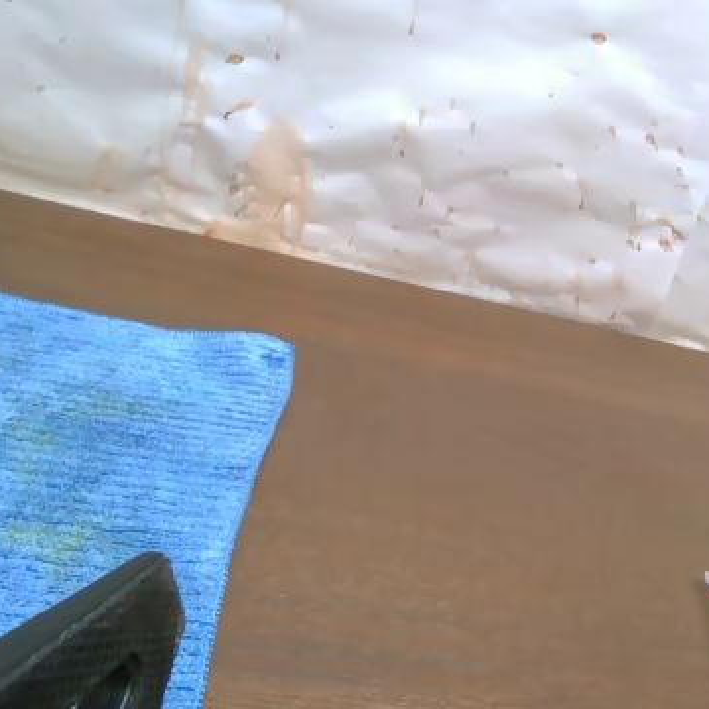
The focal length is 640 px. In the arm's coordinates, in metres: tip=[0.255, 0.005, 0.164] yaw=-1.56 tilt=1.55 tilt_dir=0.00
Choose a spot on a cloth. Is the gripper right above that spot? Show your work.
Cloth: pixel (20, 471)
Spot straight below the gripper: below the image
Offset right in the image ≈ -0.173 m
Offset up in the image ≈ 0.160 m
Image right, in the arm's axes = (cos(yaw), sin(yaw)) = (cos(-1.56), sin(-1.56)) = (0.011, -1.000)
Image up, in the arm's axes = (-sin(yaw), cos(yaw)) = (1.000, 0.011)
Move = offset right × image right + offset up × image up = -0.173 × (0.011, -1.000) + 0.160 × (1.000, 0.011) = (0.158, 0.175) m
Goal = tip + move = (0.255, 0.005) + (0.158, 0.175) = (0.413, 0.180) m
Length of the move = √(0.158² + 0.175²) = 0.236 m
Lined up (within 0.02 m)? 0.236 ≥ 0.02, so no
